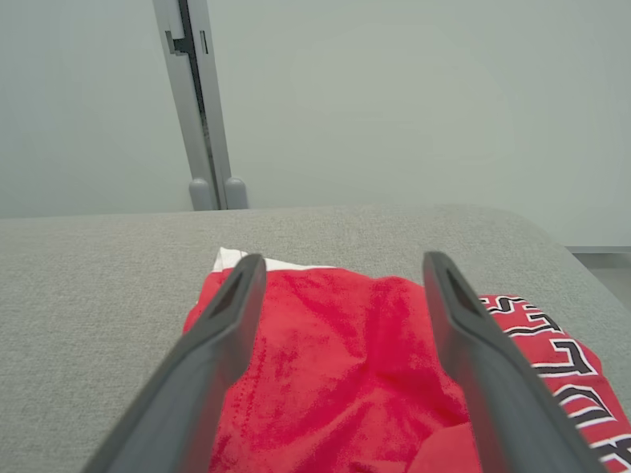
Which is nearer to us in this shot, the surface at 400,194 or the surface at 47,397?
Pretty sure it's the surface at 47,397.
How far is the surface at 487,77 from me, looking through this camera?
678 mm, roughly.
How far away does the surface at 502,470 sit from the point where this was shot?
Somewhere near 61 mm.
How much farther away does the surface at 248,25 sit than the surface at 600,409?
Something like 439 mm.
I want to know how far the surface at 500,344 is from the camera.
Approximately 76 mm.
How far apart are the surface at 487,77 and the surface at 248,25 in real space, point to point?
Close to 417 mm.
